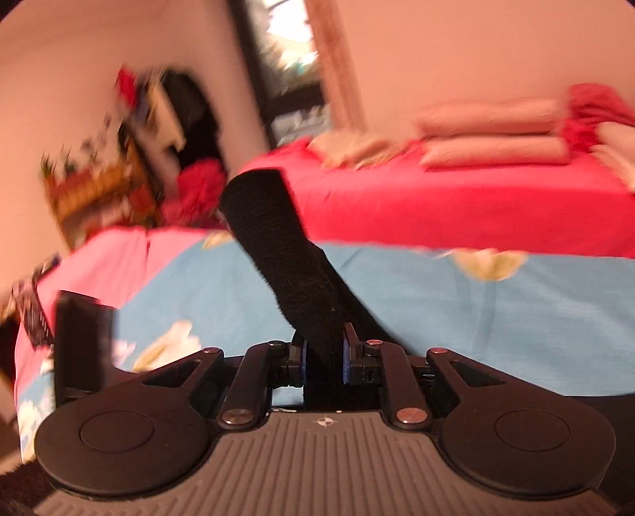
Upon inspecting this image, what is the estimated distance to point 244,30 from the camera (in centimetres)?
178.2

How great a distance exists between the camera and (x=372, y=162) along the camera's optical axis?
1110 mm

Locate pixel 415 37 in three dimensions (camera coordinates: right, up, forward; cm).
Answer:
(44.4, 106.6, 109.4)

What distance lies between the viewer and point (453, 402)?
6.2 cm

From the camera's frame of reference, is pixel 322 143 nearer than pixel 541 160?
No

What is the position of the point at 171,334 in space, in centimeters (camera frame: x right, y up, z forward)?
(-25.0, -12.6, 42.9)

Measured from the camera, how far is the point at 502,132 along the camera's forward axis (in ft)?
2.392

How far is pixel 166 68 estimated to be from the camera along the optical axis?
1.741 metres

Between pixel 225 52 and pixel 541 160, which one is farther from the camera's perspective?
pixel 225 52

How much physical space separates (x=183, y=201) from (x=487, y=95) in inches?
83.57

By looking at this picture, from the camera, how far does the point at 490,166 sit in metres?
0.761

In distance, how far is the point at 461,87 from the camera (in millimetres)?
1112

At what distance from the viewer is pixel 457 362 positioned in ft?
0.263

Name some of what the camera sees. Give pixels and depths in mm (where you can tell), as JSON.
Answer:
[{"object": "blue sheet", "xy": [476, 318], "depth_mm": 290}, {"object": "red cover", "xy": [456, 203], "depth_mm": 751}, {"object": "pants", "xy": [278, 246]}, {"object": "cluttered shelf", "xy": [103, 191], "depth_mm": 1610}]

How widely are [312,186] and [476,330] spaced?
85.1 cm

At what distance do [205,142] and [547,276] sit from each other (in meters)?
2.403

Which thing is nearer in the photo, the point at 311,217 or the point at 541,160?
the point at 541,160

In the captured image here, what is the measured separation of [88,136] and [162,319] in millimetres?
2072
